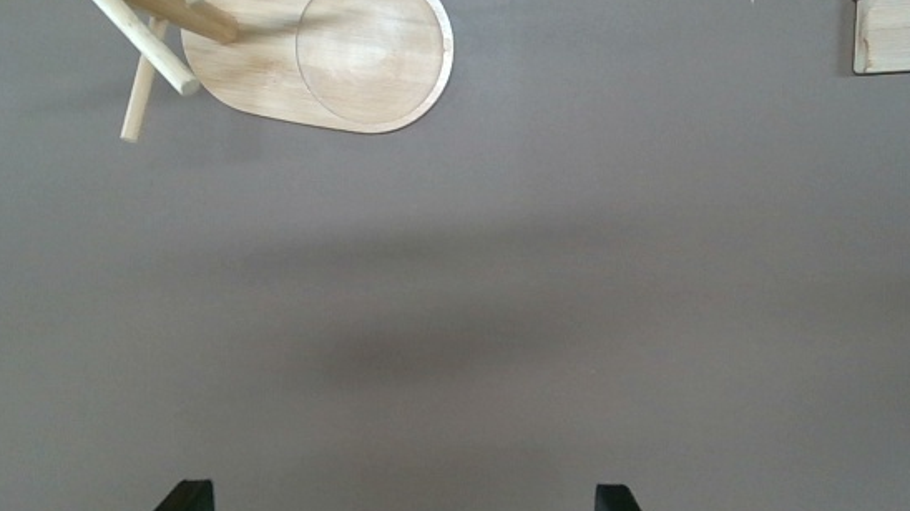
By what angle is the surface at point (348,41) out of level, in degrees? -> Approx. 1 degree.
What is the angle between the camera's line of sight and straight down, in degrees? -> Approx. 13 degrees.
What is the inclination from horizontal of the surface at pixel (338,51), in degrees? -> Approx. 1 degree.
